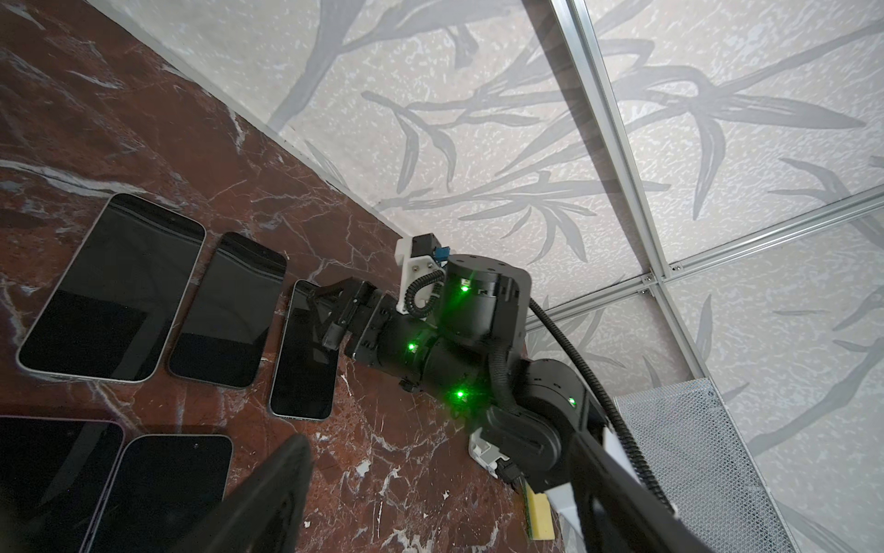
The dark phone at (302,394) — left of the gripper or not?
yes

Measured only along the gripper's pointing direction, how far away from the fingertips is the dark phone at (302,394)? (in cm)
19

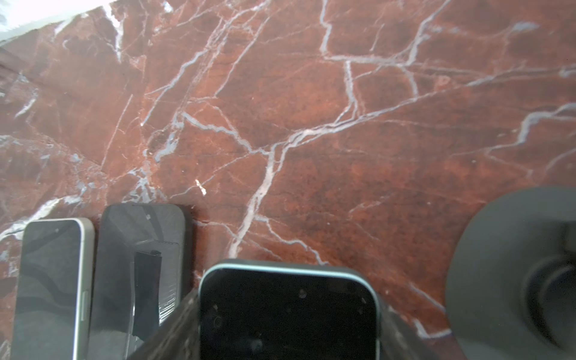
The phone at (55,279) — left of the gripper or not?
yes

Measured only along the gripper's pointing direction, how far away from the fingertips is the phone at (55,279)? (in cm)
4

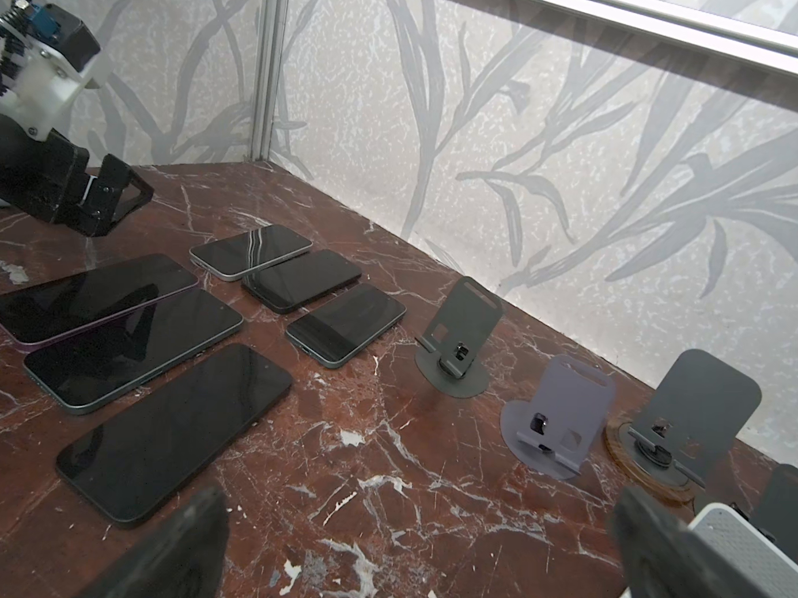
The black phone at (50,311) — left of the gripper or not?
yes

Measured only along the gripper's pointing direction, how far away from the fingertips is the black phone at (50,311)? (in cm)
22

